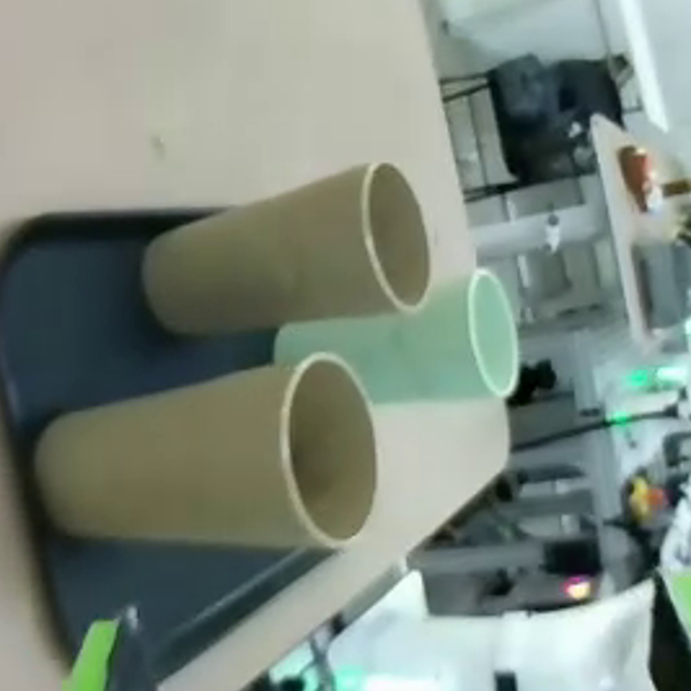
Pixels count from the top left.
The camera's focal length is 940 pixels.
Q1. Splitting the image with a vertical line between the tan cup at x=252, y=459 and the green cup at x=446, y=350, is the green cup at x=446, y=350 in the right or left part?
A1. right

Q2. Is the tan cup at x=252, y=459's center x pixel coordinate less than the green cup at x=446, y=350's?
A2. yes

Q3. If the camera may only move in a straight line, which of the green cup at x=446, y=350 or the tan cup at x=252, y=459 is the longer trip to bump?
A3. the green cup

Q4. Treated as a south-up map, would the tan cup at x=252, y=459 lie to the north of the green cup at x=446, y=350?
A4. yes

